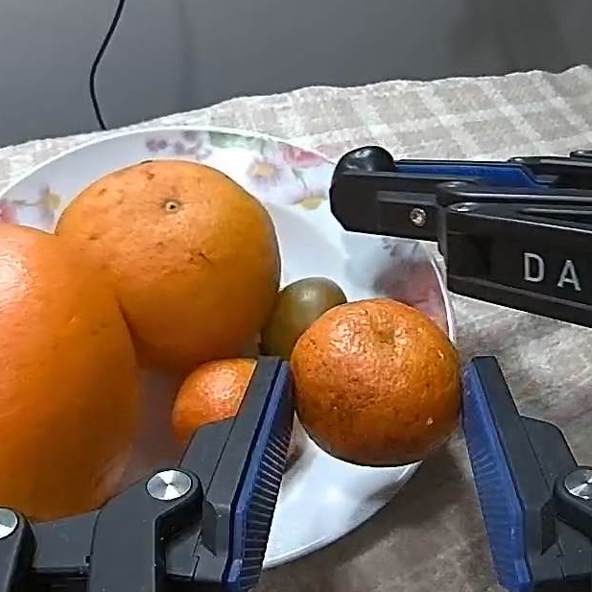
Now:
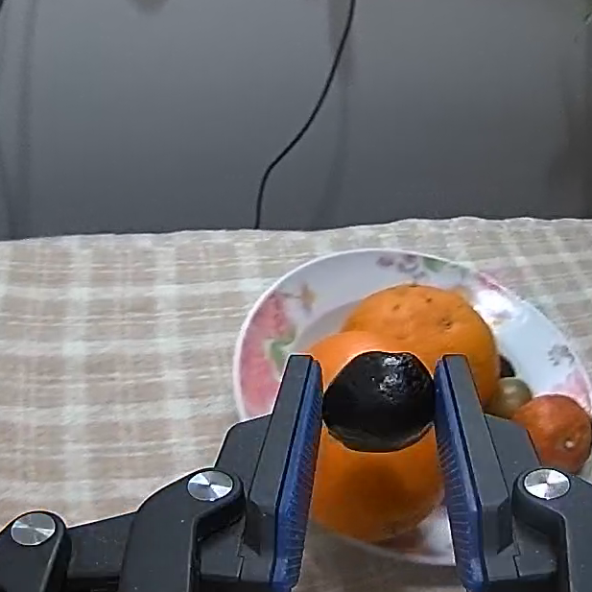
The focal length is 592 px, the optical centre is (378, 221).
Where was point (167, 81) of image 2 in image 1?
out of view
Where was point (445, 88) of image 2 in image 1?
out of view
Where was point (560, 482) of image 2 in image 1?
on the gripper
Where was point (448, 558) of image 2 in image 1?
hidden
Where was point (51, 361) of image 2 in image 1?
out of view
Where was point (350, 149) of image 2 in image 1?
[196, 39]
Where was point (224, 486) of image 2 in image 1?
on the gripper
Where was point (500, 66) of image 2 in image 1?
out of view
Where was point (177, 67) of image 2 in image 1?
out of view
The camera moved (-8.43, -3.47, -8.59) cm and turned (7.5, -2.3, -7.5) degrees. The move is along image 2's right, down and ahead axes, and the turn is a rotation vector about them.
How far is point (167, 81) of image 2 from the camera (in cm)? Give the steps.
Same point in image 1: out of view, so can't triangulate
Depth ≈ 43.7 cm
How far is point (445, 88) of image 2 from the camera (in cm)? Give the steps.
Same point in image 1: out of view, so can't triangulate
Depth ≈ 53.5 cm
